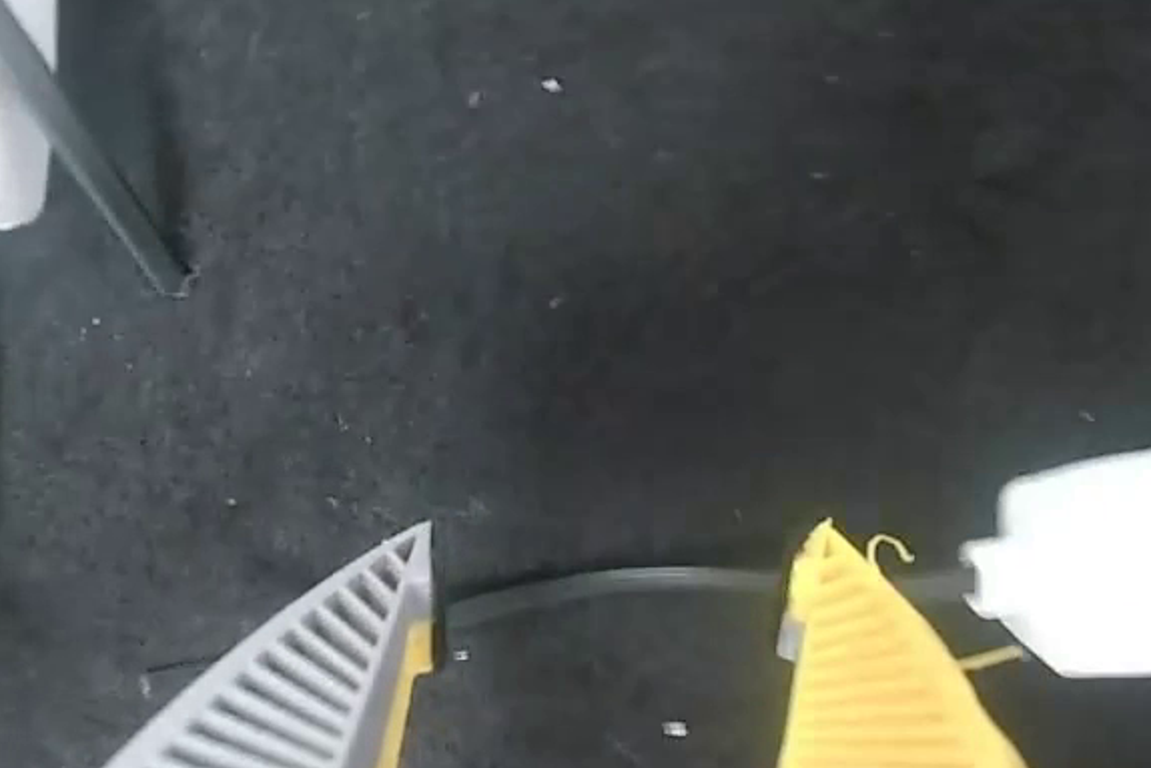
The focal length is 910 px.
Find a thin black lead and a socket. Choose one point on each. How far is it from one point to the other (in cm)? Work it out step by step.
Thin black lead: at (610, 582), depth ≈ 14.9 cm
Socket: at (1099, 558), depth ≈ 13.6 cm
Offset in the image plane ≈ 7.2 cm
Depth offset = 14.9 - 13.6 = 1.3 cm
Distance = √(offset in the image plane² + depth offset²) = √(7.2² + 1.3²) = 7.3 cm
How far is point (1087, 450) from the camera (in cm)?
14.7
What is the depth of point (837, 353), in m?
0.142
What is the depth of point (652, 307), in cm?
13.8
